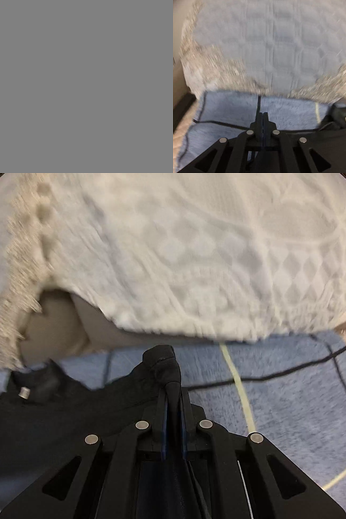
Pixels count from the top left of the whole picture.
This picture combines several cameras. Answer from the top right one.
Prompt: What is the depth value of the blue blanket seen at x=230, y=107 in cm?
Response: Approx. 19.6 cm.

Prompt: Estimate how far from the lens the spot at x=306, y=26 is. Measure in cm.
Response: Approx. 13.4 cm.

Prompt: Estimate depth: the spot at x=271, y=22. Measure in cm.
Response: Approx. 14.7 cm.

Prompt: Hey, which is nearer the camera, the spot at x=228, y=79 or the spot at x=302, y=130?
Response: The spot at x=302, y=130.

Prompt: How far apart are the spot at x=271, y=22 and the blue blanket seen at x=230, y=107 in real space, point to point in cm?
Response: Approx. 21.7 cm.

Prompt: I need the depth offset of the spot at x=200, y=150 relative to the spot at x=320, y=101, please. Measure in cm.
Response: Approx. -9.0 cm.

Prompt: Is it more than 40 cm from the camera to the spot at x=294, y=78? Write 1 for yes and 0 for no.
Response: 0

